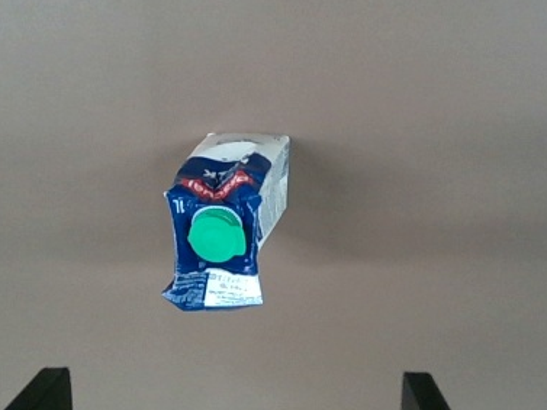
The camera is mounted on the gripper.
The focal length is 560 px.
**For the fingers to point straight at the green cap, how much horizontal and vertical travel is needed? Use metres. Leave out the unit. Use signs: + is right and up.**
[-0.025, 0.010]

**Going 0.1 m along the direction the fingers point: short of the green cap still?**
yes

